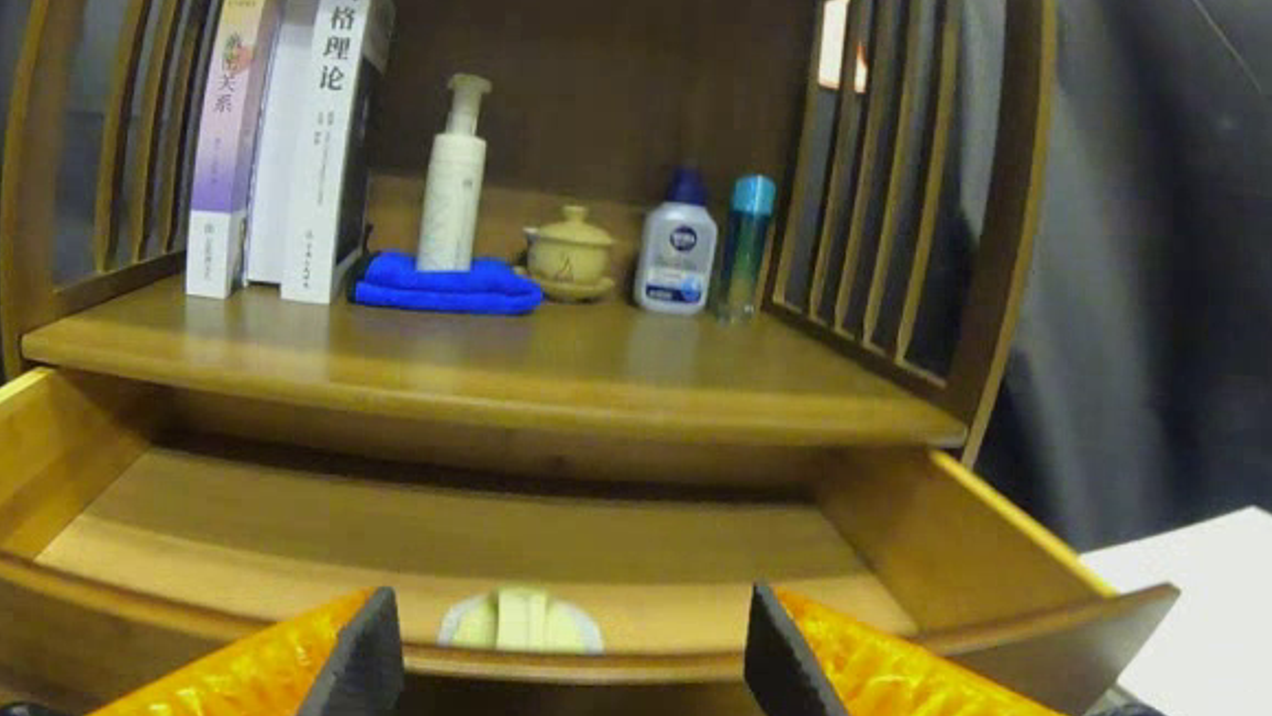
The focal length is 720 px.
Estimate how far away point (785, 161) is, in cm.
68.1
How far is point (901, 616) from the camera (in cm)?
34.8
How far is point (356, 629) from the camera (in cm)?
11.8
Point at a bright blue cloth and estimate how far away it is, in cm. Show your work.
Position in the image: (482, 291)
Edge pixels: (362, 278), (539, 290)
Span in pixels = sqrt((539 - 362)^2 + (290 - 278)^2) = 177 px
True span ≈ 12.5 cm
Depth = focal length * true span / span in pixels = 720 * 12.5 / 177 = 50.8 cm
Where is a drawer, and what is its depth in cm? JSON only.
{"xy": [73, 537], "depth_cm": 29.8}
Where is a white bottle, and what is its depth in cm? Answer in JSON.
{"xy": [453, 152], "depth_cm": 52.7}
